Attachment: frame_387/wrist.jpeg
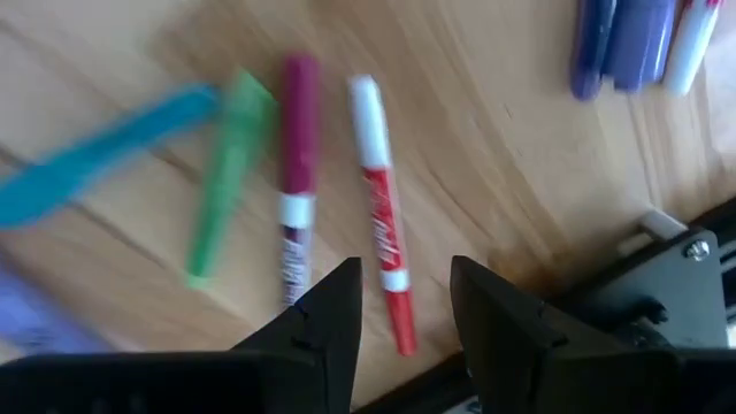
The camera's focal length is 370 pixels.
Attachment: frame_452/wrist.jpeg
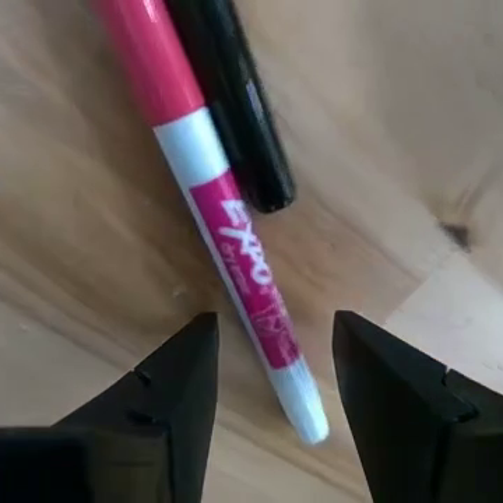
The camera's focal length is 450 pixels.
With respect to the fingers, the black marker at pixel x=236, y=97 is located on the left.
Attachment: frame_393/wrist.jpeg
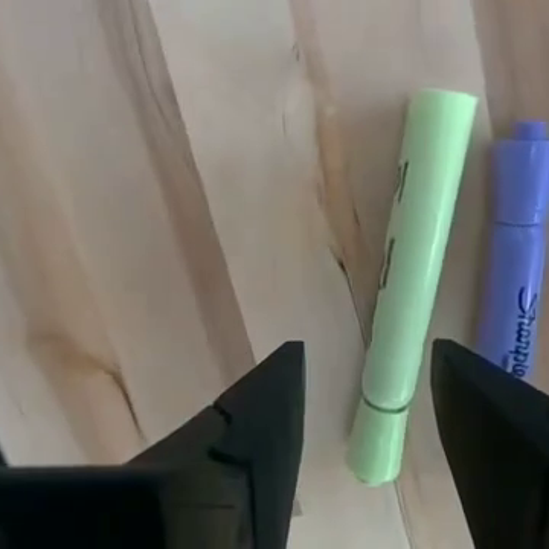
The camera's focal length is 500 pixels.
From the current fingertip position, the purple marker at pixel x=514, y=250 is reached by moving 4 cm to the right, 1 cm up and 4 cm forward.
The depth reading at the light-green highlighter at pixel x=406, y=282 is 15 cm.
